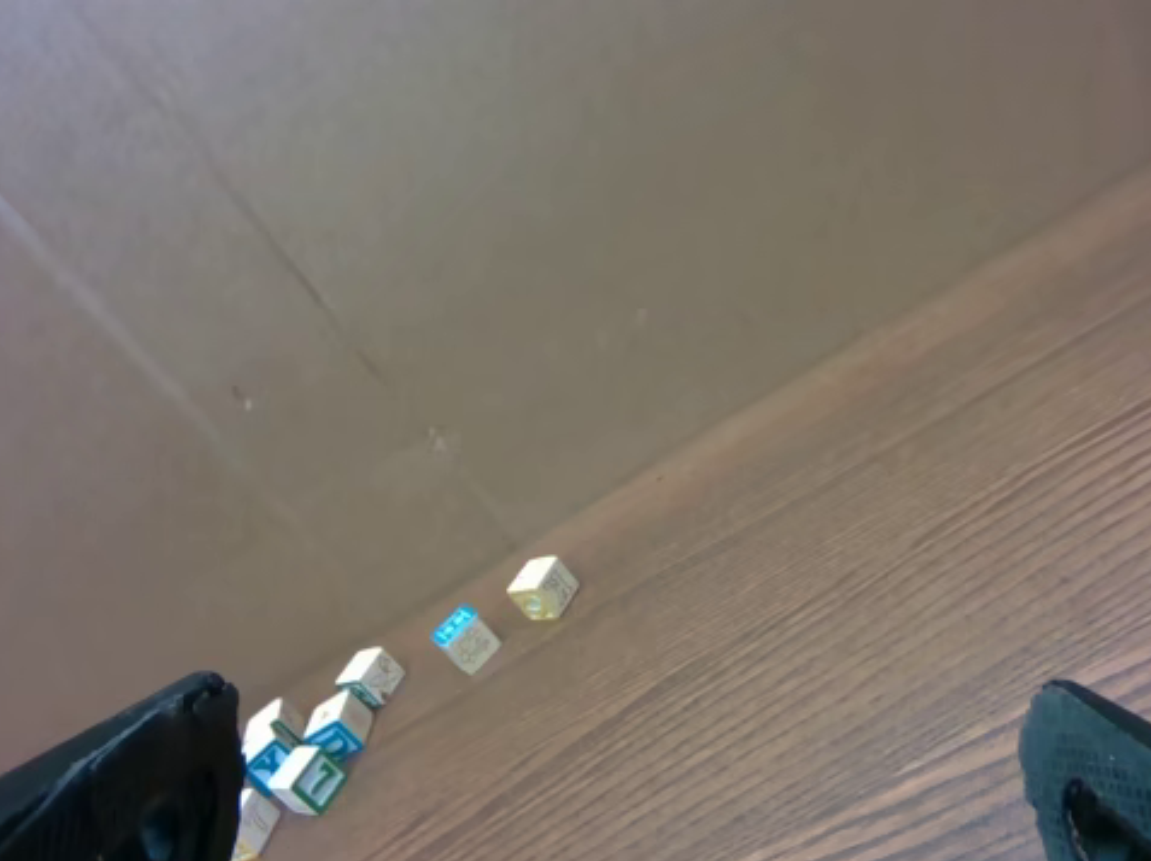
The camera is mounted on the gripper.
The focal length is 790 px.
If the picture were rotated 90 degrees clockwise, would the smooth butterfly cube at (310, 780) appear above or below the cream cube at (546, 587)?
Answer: Above.
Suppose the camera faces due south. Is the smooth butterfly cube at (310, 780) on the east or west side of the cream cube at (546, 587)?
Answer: East.
